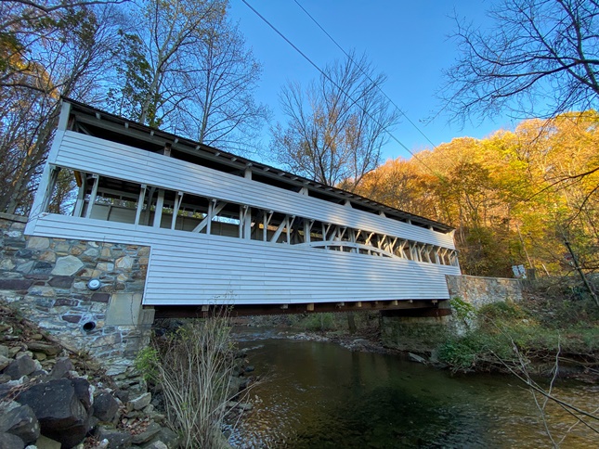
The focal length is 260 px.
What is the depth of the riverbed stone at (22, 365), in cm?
273.2
